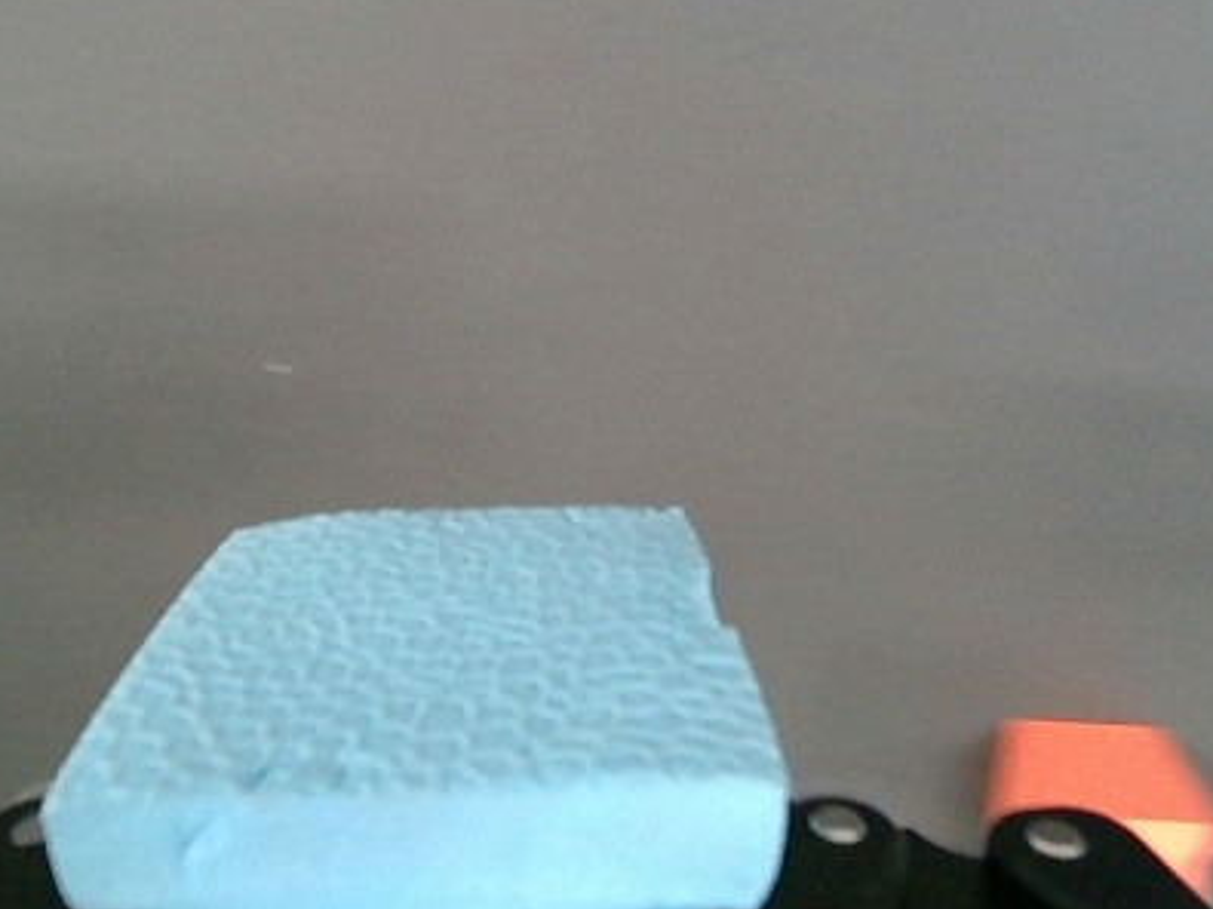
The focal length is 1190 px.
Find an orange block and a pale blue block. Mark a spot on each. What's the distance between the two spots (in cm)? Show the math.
Orange block: pixel (1131, 775), depth ≈ 48.2 cm
Pale blue block: pixel (428, 732), depth ≈ 9.9 cm
Difference in the image plane ≈ 30.1 cm
Depth difference = 48.2 − 9.9 = 38.3 cm
Total distance = √(difference in the image plane² + depth difference²) = √(30.1² + 38.3²) = 48.7 cm
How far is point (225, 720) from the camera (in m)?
0.10
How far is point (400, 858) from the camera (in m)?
0.09
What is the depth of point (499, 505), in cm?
50.5
